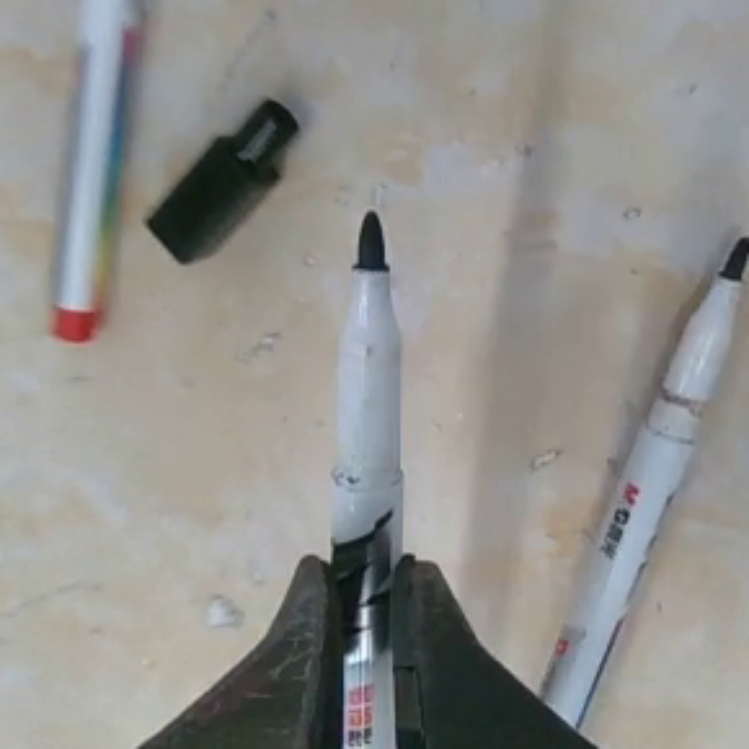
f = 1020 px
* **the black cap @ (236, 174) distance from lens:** 7.3 in
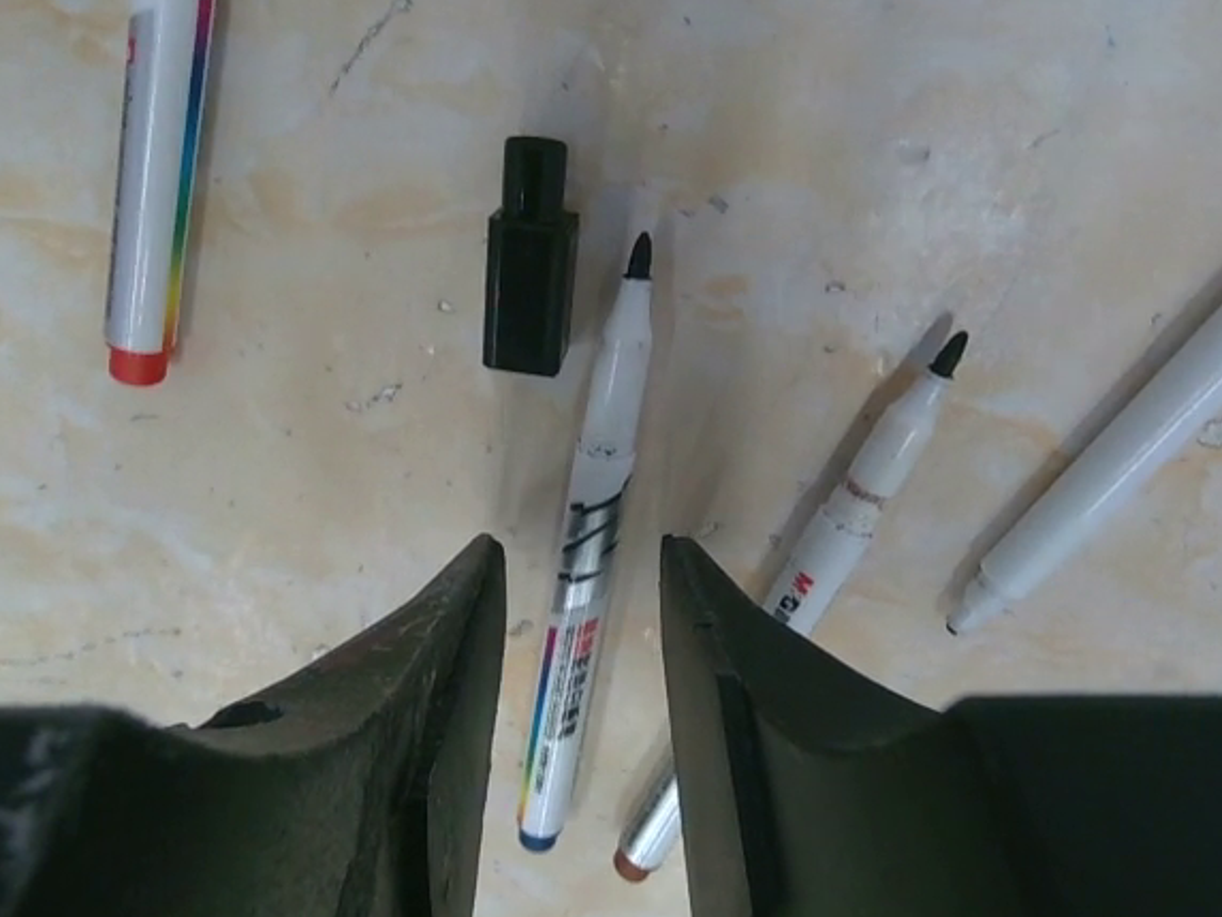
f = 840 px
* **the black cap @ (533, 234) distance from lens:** 4.7 in
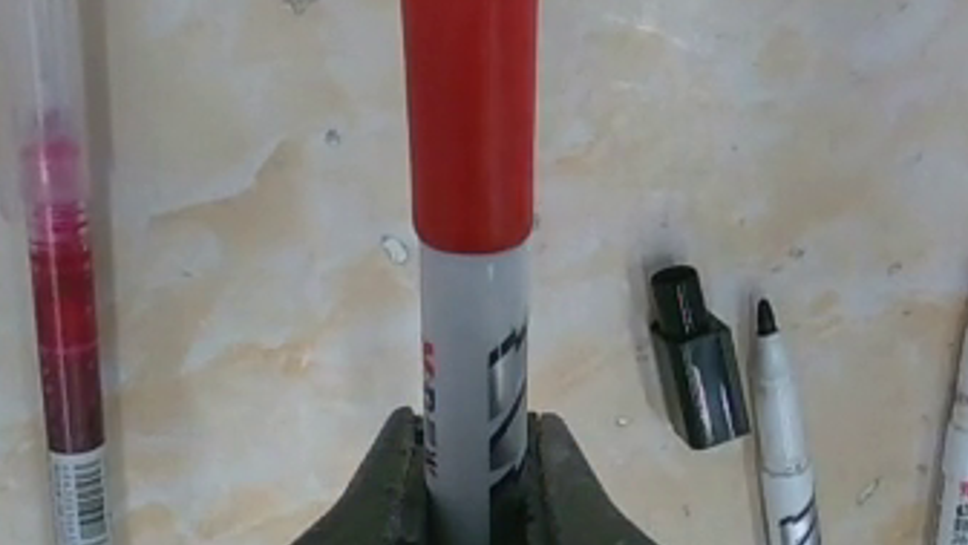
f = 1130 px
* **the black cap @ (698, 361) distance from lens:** 8.1 in
